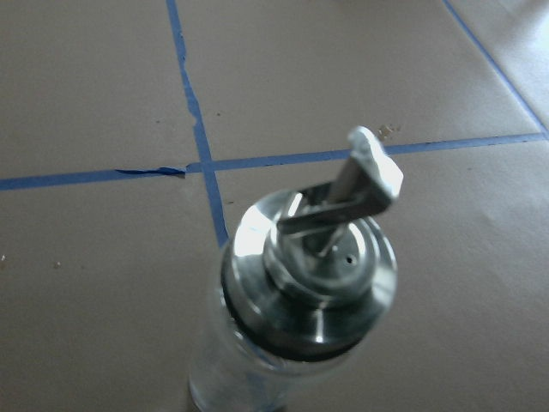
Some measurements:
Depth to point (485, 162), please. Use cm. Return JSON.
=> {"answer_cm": 41.2}
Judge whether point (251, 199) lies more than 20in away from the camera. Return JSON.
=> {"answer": false}
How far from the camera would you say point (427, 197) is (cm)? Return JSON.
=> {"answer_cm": 36.8}
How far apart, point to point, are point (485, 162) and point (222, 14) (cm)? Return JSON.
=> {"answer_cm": 32.8}
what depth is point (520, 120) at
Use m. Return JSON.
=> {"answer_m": 0.467}
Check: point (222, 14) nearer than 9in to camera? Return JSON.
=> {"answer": false}
